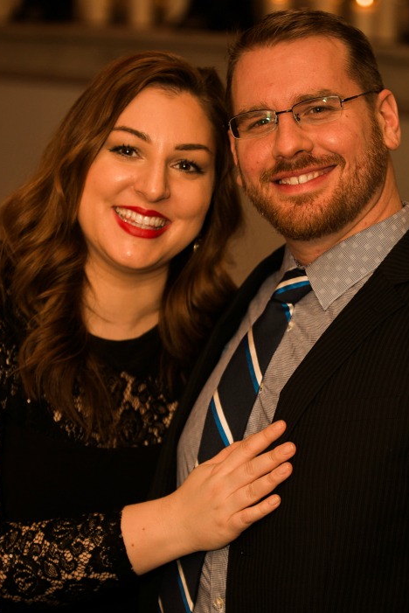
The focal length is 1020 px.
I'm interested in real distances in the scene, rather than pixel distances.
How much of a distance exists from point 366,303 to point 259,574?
45 cm

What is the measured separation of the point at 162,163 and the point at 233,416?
0.56 meters

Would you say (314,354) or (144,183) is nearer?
(314,354)

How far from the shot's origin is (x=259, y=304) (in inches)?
76.1

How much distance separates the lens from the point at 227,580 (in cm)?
159

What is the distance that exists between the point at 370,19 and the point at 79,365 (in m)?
1.95

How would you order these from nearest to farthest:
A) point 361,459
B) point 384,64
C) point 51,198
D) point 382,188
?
point 361,459 → point 382,188 → point 51,198 → point 384,64

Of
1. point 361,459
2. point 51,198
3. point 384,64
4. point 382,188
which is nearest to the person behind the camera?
point 361,459

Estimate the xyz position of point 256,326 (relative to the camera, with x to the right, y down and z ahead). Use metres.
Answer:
(0.09, 0.04, 1.83)

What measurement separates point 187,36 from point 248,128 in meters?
2.02

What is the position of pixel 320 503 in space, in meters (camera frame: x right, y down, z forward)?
(0.17, 0.29, 1.50)

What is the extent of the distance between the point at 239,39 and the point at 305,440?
796 mm

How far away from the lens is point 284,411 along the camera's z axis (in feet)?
5.12

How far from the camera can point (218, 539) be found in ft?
5.15

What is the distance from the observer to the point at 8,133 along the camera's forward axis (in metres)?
4.41

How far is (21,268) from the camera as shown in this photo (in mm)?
2045

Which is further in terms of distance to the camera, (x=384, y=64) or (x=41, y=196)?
(x=384, y=64)

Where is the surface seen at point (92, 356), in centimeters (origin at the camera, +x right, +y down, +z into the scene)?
(-23, 10, 204)

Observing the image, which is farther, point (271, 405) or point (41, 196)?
point (41, 196)

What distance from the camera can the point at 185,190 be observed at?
2.05m

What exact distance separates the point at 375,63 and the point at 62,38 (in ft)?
8.91

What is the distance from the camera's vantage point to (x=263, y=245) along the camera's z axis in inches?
112

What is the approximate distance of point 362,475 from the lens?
4.87 ft
